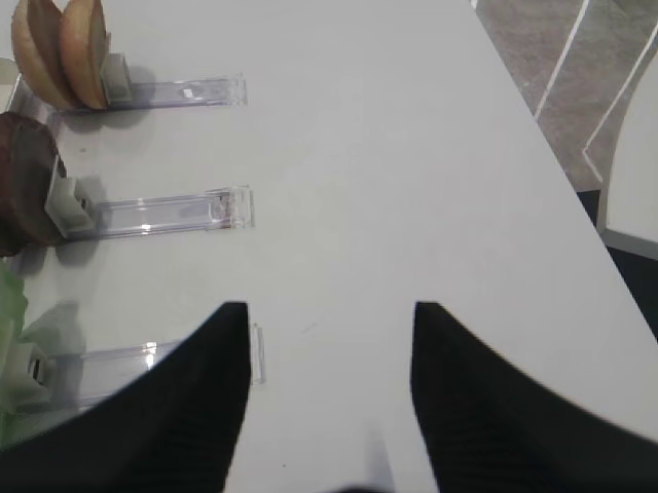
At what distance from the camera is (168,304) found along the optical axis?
0.321 metres

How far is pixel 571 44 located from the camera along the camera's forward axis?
1.885 meters

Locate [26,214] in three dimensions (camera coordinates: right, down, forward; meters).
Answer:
(-0.168, -0.009, 0.278)

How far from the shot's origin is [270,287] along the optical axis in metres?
0.334

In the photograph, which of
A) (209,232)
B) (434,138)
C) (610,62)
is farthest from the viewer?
(610,62)

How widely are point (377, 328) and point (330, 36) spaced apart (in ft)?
1.064

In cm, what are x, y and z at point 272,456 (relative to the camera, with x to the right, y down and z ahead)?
(-3.2, 12.2, 27.3)

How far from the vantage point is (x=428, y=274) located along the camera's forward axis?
35.2cm

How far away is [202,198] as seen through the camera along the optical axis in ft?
1.232

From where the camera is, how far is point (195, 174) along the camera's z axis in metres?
0.391

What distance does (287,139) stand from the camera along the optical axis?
42.4cm

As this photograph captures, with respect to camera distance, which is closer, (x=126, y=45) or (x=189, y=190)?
(x=189, y=190)

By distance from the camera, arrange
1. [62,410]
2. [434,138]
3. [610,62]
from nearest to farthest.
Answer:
1. [62,410]
2. [434,138]
3. [610,62]

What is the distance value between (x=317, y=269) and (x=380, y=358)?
0.245ft

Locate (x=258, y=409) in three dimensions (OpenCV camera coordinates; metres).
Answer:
(-0.042, 0.101, 0.286)

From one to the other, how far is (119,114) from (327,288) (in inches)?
9.26

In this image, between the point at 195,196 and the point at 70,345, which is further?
the point at 195,196

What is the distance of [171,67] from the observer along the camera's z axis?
0.469m

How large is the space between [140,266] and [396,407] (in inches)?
7.40

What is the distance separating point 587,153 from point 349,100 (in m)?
1.369

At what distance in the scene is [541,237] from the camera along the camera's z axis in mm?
381

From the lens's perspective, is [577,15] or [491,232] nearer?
[491,232]

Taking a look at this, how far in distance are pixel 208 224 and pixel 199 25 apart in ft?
0.838
